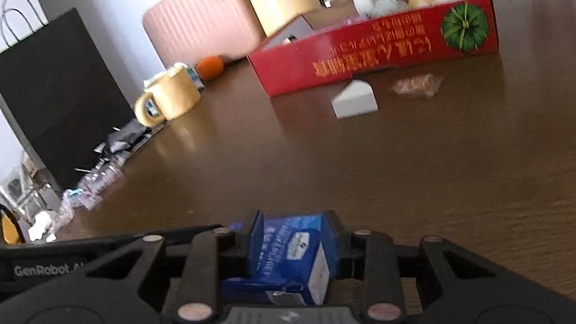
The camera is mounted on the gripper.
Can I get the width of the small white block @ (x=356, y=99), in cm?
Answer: Something like 4.3 centimetres.
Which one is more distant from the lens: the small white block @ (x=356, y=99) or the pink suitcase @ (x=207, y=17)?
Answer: I'd go with the pink suitcase.
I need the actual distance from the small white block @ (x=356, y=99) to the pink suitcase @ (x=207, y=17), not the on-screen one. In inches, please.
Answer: approx 21.6 inches
